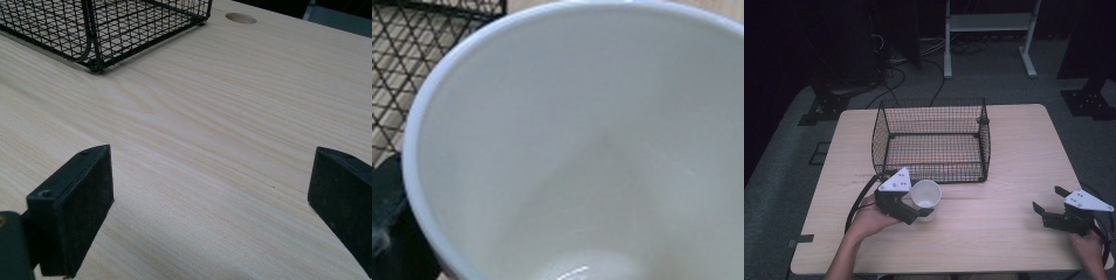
Query: What's the distance to pixel (723,104) from the camera position?
A. 3.5 inches
B. 1.4 inches
C. 0.9 inches
D. 2.2 inches
Result: A. 3.5 inches
Query: Which is more close to camera, pixel (608,230) or pixel (579,12)?
A. pixel (579,12)
B. pixel (608,230)
Result: A. pixel (579,12)
Query: Report the depth value at pixel (478,80).
A. 5.8 inches
B. 10.2 inches
C. 3.3 inches
Result: C. 3.3 inches
Query: Along the viewing direction, how far away is pixel (729,100)?
A. 3.4 inches
B. 2.2 inches
C. 5.5 inches
D. 8.8 inches
Result: A. 3.4 inches
Query: distance pixel (579,12) and pixel (723,104)
A. 1.3 inches
B. 2.3 inches
Result: A. 1.3 inches
